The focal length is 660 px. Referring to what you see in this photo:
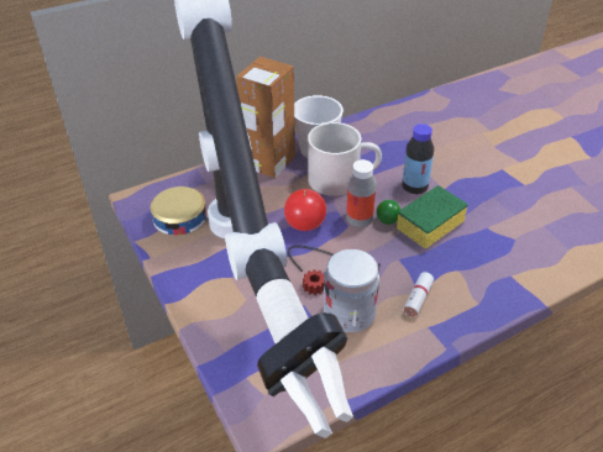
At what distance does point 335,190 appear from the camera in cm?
109.8

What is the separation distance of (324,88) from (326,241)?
623 millimetres

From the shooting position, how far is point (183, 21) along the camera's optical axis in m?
0.840

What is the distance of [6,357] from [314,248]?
3.777 ft

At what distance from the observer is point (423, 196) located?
104.4cm

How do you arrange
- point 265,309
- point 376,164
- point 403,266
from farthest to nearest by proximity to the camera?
point 376,164, point 403,266, point 265,309

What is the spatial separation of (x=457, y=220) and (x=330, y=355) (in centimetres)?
43.2

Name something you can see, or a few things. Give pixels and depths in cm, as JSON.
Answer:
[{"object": "jar", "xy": [351, 289], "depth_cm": 83.9}, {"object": "bottle", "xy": [361, 194], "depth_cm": 100.3}, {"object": "sponge", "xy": [431, 216], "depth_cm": 101.1}, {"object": "mug", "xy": [335, 167], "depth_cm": 106.3}]

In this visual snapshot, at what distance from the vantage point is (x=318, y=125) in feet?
3.632

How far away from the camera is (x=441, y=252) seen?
1009mm

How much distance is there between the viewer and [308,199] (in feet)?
3.312

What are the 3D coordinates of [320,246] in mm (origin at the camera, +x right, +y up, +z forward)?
(30, -31, 1022)

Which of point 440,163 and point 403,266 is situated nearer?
point 403,266

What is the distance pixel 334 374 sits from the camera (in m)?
0.674

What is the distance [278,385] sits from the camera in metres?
0.710

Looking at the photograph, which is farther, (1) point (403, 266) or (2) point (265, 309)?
(1) point (403, 266)

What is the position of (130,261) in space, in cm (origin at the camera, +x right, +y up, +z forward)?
(-40.5, -8.3, 158.5)

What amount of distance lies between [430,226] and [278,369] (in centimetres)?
39.9
